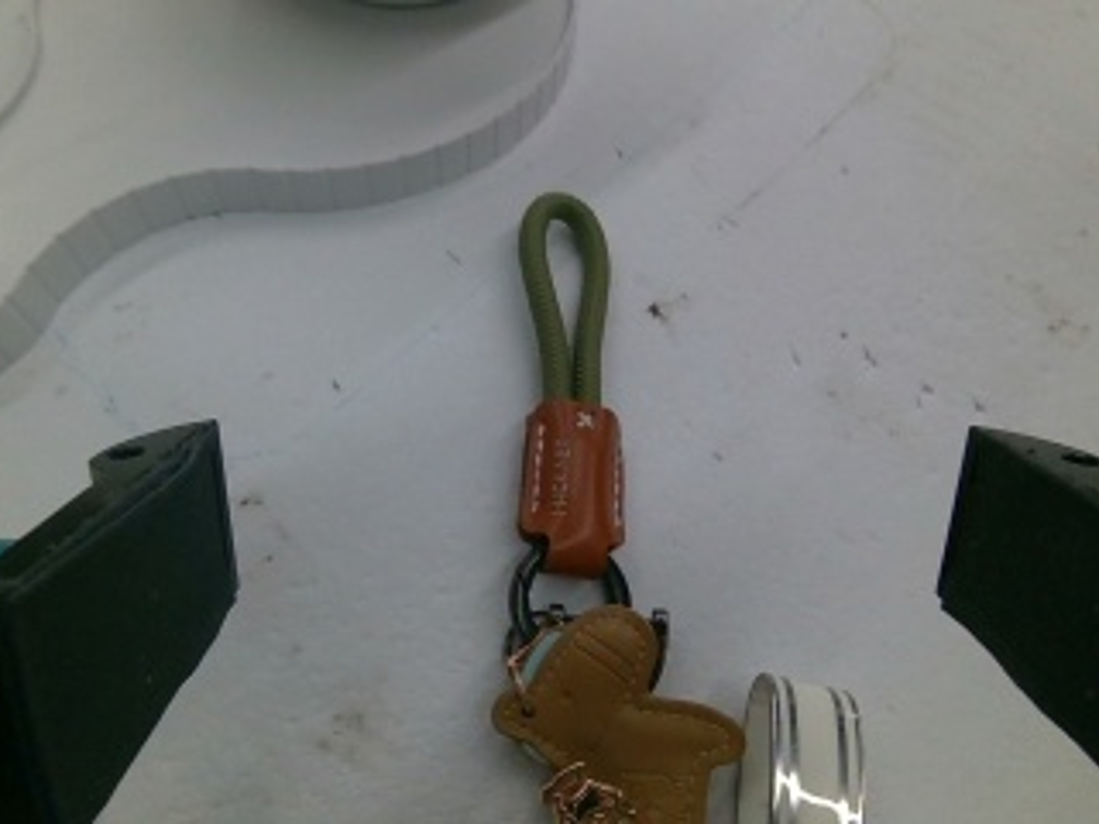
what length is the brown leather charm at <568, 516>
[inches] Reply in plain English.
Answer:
That's around 1.5 inches.
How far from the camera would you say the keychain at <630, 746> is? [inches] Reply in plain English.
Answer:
It's about 5.7 inches away.
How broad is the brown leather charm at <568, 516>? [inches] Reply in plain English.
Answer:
Approximately 0.9 inches.
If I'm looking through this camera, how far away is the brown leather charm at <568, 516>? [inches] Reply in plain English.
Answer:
Approximately 6.3 inches.
